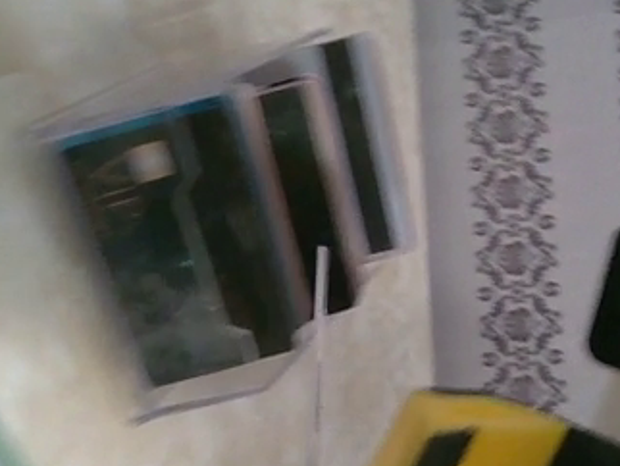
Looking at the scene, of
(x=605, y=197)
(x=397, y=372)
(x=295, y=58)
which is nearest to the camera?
(x=295, y=58)

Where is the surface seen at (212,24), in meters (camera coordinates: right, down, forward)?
(-0.044, -0.093, 0.349)

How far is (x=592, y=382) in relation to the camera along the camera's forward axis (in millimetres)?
640

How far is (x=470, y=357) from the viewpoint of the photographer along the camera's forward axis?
2.230 feet

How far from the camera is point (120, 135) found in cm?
22.8

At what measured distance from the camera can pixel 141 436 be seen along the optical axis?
10.44 inches

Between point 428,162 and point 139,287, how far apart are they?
514mm

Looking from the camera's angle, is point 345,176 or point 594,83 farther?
point 594,83

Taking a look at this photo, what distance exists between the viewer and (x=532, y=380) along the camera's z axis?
658 mm

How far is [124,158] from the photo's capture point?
0.756ft

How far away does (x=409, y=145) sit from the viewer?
65.7 centimetres

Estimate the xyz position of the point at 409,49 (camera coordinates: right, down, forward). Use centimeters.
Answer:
(8.7, -15.9, 67.9)

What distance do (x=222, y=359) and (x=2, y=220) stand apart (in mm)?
82

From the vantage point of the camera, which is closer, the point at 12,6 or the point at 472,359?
the point at 12,6

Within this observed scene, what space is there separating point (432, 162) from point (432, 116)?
4.4 cm

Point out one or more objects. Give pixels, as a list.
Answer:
- card (320, 339)
- clear stand (222, 253)

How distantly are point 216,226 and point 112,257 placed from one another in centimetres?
3.4

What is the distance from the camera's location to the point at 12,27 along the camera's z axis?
0.758 ft
